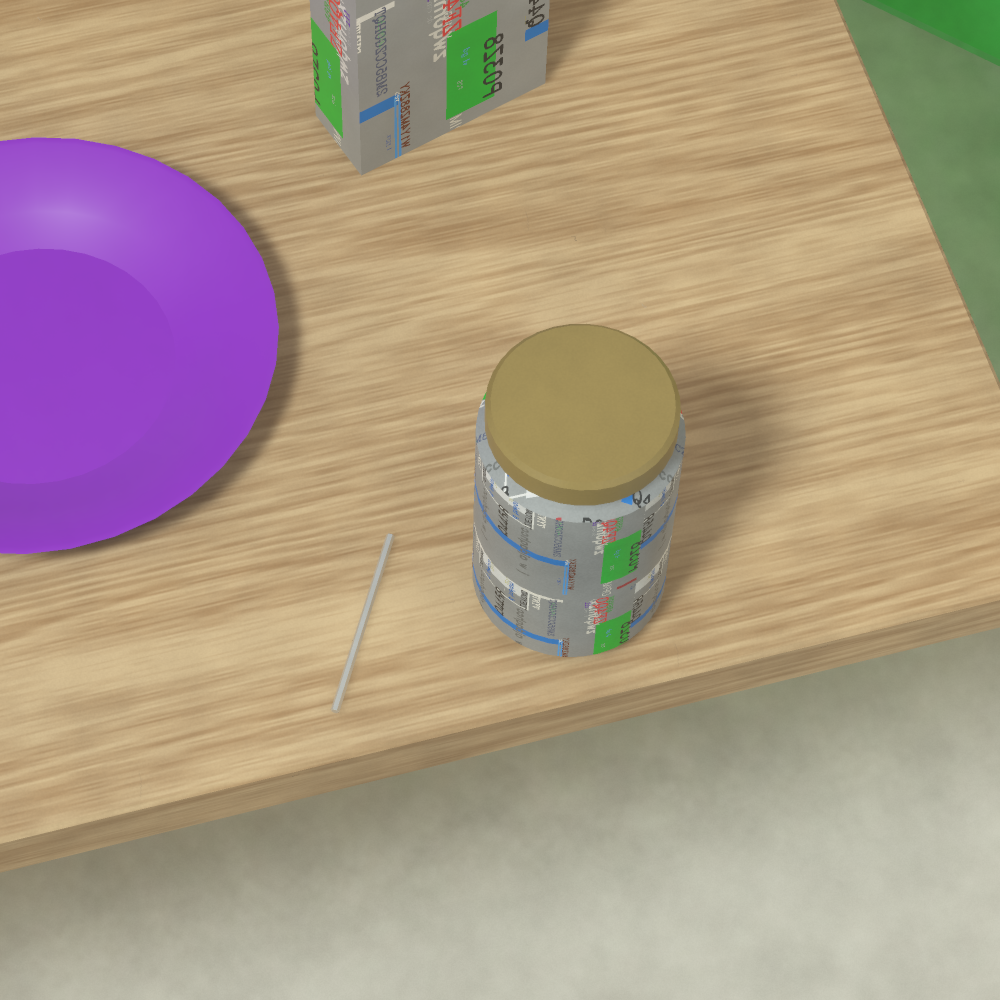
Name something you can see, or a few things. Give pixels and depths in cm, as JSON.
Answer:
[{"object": "jar", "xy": [575, 489], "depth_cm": 106.4}]

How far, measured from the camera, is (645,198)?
1289mm

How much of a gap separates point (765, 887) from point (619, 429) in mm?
824

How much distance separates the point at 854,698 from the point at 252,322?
2.571ft

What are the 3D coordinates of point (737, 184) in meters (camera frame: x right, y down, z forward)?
(0.103, -0.137, 1.294)

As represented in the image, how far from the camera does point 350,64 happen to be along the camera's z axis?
4.044 ft

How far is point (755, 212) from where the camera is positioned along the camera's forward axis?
1.287 metres

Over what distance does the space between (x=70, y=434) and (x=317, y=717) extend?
0.163 metres

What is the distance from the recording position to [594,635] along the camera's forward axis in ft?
3.797

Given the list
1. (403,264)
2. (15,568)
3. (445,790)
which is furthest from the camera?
(445,790)

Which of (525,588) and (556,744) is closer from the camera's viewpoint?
(525,588)

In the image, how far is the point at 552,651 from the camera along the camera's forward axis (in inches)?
45.99

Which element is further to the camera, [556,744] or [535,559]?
[556,744]

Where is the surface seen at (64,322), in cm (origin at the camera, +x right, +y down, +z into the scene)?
(-18.2, -7.4, 124.6)

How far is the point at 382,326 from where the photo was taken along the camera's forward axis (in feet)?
4.112

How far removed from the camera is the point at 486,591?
1164 mm

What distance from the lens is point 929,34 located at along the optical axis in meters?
2.183

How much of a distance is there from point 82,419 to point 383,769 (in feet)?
0.635
